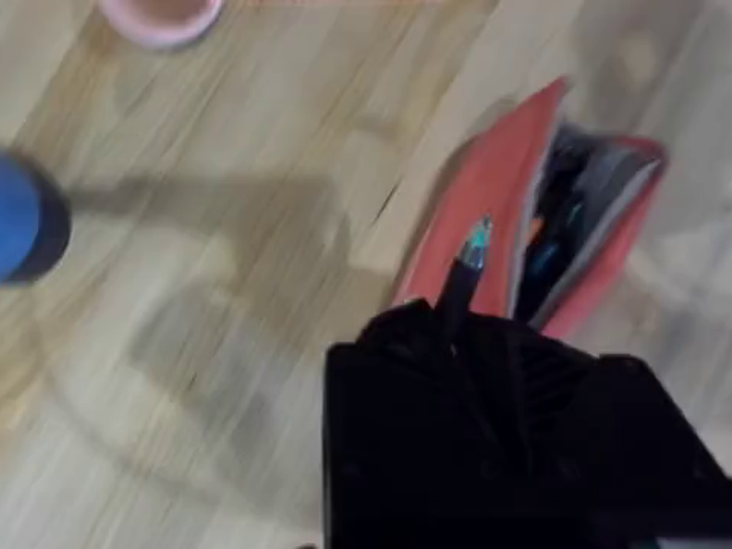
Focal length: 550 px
- How far does the point at column 116, row 142 lie from the point of view of this shot in millimetres? Tell me briefly.
- Somewhere near 349 millimeters.
- So how far is the point at column 488, row 31 from the point at column 116, row 142 in millimetres? Tell me briefly.
- About 269 millimeters, straight-line.
- Find the distance between the point at column 57, row 400 and the camera. (in millimetres) Tell me briefly.
- About 338 millimeters.
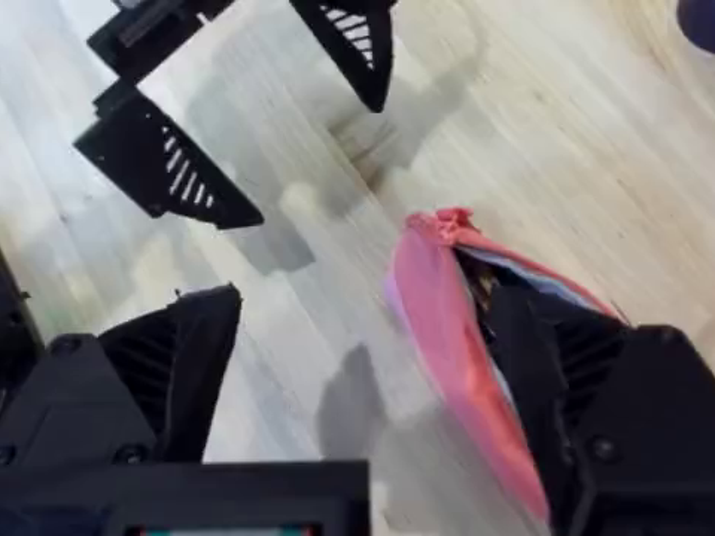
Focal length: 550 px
- How far does the point at column 493, row 133 lie from the point of view of this shot in millimetres? Tell me briefly.
- Somewhere near 414 millimeters.
- So how far is the point at column 437, row 36 from the bag at column 458, row 358 in millimetres? Tell me briefly.
- About 273 millimeters, straight-line.
- Find the distance between the point at column 24, row 69 and the camera. (in millimetres) Tell me briefly.
- About 508 millimeters.
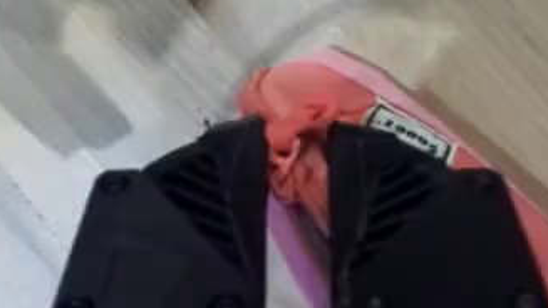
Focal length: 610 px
- How far does the point at column 436, row 143 lie from the point of view of this shot in millimetres? Tell me briefly.
- Somewhere near 217 millimeters.
- So how far is the point at column 270, row 44 from the point at column 297, row 151 in millimetres? Tell me briefly.
- About 93 millimeters, straight-line.
- Find the distance between the point at column 180, row 34 and the camera. (in millimetres) Tell me briefly.
- About 290 millimeters.
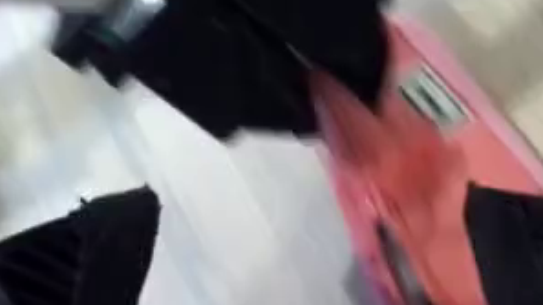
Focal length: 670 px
- How far does the bag at column 419, row 203 lie from the point of view of this shot in millimetres? Tell me briefly.
- Somewhere near 274 millimeters.
- So how far is the bag at column 419, row 203 from the point at column 339, row 274 in millimetres? Tell me briefly.
- About 104 millimeters, straight-line.
- Find the distance between the point at column 339, row 274 and the camera. (in millimetres) Tell me briefly.
- About 364 millimeters.
